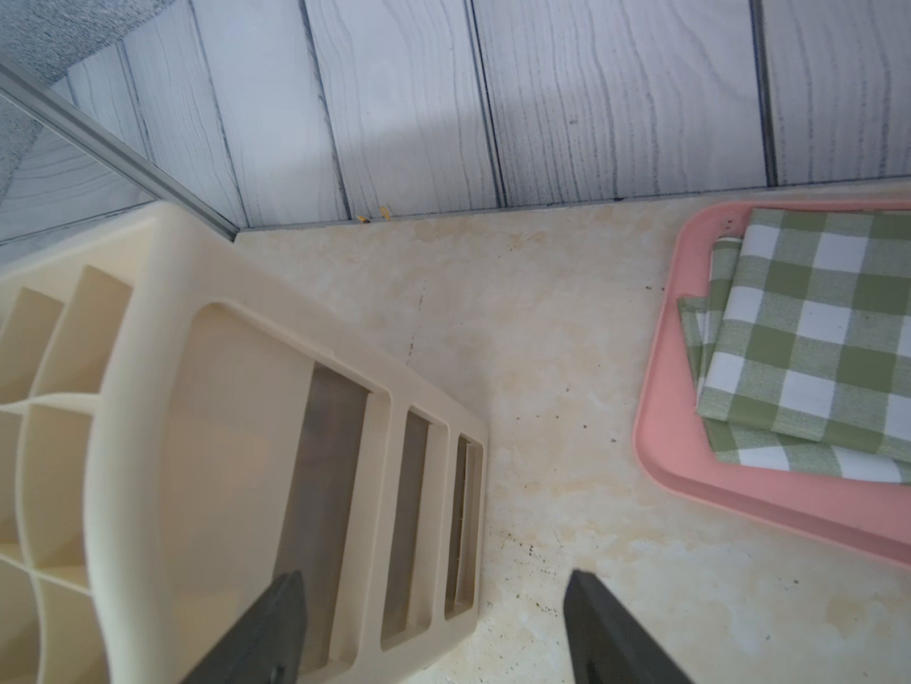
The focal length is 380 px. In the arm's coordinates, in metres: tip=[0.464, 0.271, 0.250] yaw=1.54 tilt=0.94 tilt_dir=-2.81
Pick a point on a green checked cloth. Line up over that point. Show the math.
Green checked cloth: pixel (853, 354)
Spot straight below the gripper: (575, 550)
Error right in the image ~ 0.181 m
Error up in the image ~ 0.109 m
Image right, in the arm's axes = (cos(yaw), sin(yaw)) = (cos(1.54), sin(1.54)) = (0.031, 1.000)
Image up, in the arm's axes = (-sin(yaw), cos(yaw)) = (-1.000, 0.031)
Move = error right * image right + error up * image up = 0.181 * (0.031, 1.000) + 0.109 * (-1.000, 0.031) = (-0.103, 0.184) m
New position = tip + move = (0.464, 0.271) + (-0.103, 0.184) = (0.361, 0.455) m
Distance to move = sqrt((-0.103)**2 + 0.184**2) = 0.211 m
Lined up already (within 0.02 m)? 0.211 >= 0.02, so no
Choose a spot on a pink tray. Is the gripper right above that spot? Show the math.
Pink tray: pixel (800, 500)
Spot straight below the gripper: (575, 550)
Error right in the image ~ 0.136 m
Error up in the image ~ 0.030 m
Image right, in the arm's axes = (cos(yaw), sin(yaw)) = (cos(1.54), sin(1.54)) = (0.031, 1.000)
Image up, in the arm's axes = (-sin(yaw), cos(yaw)) = (-1.000, 0.031)
Move = error right * image right + error up * image up = 0.136 * (0.031, 1.000) + 0.030 * (-1.000, 0.031) = (-0.026, 0.137) m
New position = tip + move = (0.464, 0.271) + (-0.026, 0.137) = (0.438, 0.408) m
Distance to move = sqrt((-0.026)**2 + 0.137**2) = 0.139 m
Lined up (within 0.02 m)? 0.139 >= 0.02, so no
